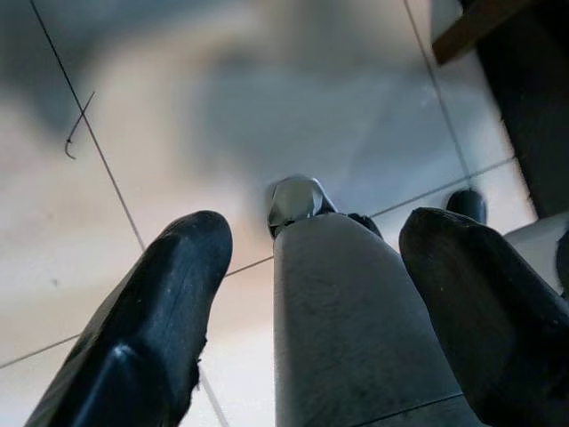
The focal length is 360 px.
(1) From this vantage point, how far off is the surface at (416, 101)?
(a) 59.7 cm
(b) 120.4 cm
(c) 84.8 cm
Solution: a
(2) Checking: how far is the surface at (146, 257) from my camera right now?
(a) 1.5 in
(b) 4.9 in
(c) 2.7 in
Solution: c
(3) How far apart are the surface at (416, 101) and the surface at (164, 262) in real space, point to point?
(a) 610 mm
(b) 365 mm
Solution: a
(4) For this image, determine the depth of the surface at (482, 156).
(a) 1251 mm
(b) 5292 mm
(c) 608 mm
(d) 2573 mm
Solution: c
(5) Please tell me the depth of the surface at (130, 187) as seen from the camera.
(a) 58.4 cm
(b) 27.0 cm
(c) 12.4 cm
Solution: a
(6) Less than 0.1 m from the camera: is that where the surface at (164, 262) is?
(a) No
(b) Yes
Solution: b
